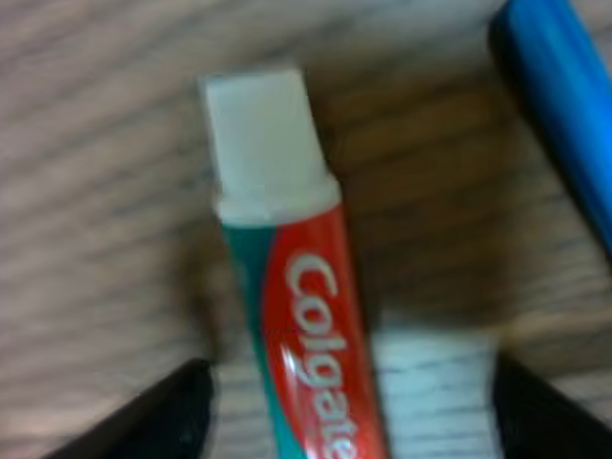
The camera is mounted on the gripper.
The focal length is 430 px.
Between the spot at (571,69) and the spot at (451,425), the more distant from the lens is the spot at (451,425).
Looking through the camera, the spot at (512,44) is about 0.06 m away.
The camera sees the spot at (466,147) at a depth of 0.08 m.
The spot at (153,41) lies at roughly 0.09 m from the camera.
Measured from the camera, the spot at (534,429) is 0.07 m away.
